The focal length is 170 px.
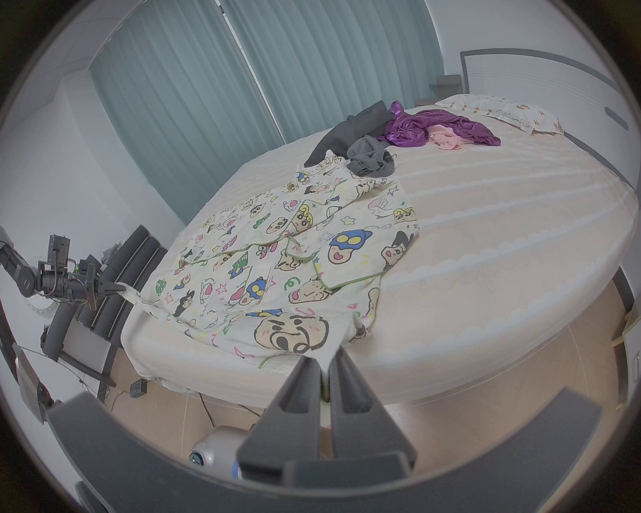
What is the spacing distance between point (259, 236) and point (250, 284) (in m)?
0.12

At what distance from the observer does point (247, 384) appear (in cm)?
16.7

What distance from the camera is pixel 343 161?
406 millimetres

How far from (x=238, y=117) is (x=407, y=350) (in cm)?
189.7

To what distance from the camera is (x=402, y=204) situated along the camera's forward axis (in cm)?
24.5

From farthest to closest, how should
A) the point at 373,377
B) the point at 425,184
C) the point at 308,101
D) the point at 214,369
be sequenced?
the point at 308,101
the point at 425,184
the point at 214,369
the point at 373,377

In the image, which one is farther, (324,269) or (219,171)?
(219,171)

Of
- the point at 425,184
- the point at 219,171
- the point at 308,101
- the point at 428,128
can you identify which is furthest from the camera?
the point at 219,171

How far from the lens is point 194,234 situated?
20.90 inches

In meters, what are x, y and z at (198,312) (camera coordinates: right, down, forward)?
(-0.206, 0.094, 0.247)

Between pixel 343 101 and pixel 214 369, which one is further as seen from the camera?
pixel 343 101

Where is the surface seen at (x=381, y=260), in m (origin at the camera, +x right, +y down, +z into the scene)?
(0.067, 0.004, 0.183)

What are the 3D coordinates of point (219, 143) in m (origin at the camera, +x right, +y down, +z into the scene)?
(-0.986, -1.115, 1.356)

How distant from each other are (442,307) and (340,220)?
19.4cm

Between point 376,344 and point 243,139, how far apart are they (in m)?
1.87

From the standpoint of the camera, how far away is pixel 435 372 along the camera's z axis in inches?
4.98

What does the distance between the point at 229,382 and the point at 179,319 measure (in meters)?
0.17

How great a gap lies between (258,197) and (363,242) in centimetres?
41.1

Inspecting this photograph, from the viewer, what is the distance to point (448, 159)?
313 mm

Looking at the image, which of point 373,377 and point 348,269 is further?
point 348,269

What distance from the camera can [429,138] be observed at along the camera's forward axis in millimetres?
413

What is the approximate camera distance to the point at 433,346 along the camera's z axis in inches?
5.08

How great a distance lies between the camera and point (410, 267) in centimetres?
18.1
